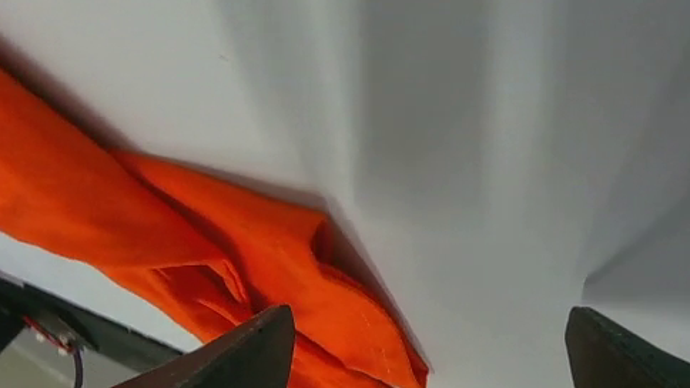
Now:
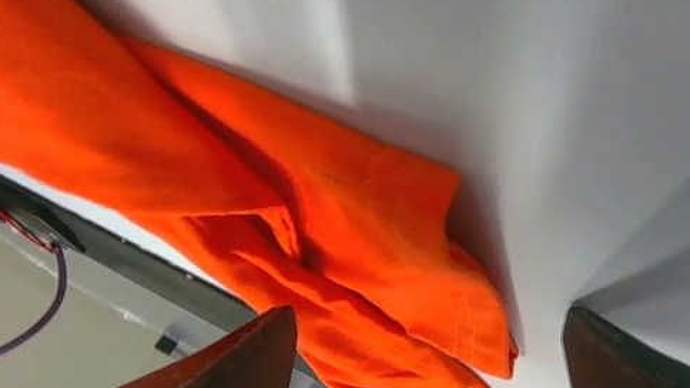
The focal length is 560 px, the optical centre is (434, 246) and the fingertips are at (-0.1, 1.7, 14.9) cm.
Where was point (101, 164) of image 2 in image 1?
[92, 235]
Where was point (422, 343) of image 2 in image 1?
[360, 373]
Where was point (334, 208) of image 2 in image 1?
[257, 254]
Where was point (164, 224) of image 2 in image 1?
[141, 281]
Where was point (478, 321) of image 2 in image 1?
[381, 338]
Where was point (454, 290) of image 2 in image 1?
[354, 309]
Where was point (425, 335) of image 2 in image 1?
[358, 365]
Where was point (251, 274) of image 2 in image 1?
[211, 318]
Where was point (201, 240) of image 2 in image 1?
[169, 292]
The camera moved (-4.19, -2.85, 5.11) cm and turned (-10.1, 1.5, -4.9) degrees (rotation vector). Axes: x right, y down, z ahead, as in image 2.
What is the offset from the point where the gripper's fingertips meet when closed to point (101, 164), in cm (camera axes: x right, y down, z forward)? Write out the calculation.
Same point in image 1: (92, 235)
Lens distortion: small
Corrected for the turn = (92, 235) rotated by (10.1, -1.5, 4.9) degrees = (69, 103)
Disparity in y = 103 - 164 = -61 px
Pixels from centre = 103 - 246 = -143 px
Depth = (focal length * move down - pixels from centre * move ahead) / disparity = (560 * (-2.85) - (-143) * 5.11) / (-61) = (-1596 - (-730.73)) / (-61) = -865.27 / (-61) = 14.2 cm
Right of the camera = (x - centre x) * depth / focal length = (101 - 434) * 14.2 / 560 = -8.4 cm
Down from the camera = (y - centre y) * depth / focal length = (164 - 246) * 14.2 / 560 = -2.1 cm
Offset = (right, down, depth) - fingertips = (-8.4, -2.1, 14.2) - (-0.1, 1.7, 14.9) = (-8.3, -3.8, -0.7) cm
Between the fingers? no
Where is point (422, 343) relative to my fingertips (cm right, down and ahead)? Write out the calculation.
Same point in image 1: (360, 373)
Lens distortion: small
Corrected for the turn = (360, 373) rotated by (10.1, -1.5, 4.9) degrees = (341, 265)
Disparity in x = 341 - 422 = -81 px
Pixels from centre = 341 - 434 = -93 px
Depth = (focal length * move right - pixels from centre * move ahead) / disparity = (560 * (-4.19) - (-93) * 5.11) / (-81) = (-2346.4 - (-475.23)) / (-81) = -1871.17 / (-81) = 23.1 cm
Right of the camera = (x - centre x) * depth / focal length = (422 - 434) * 23.1 / 560 = -0.5 cm
Down from the camera = (y - centre y) * depth / focal length = (343 - 246) * 23.1 / 560 = 4.0 cm
Offset = (right, down, depth) - fingertips = (-0.5, 4.0, 23.1) - (-0.1, 1.7, 14.9) = (-0.4, 2.3, 8.2) cm
Between the fingers? no
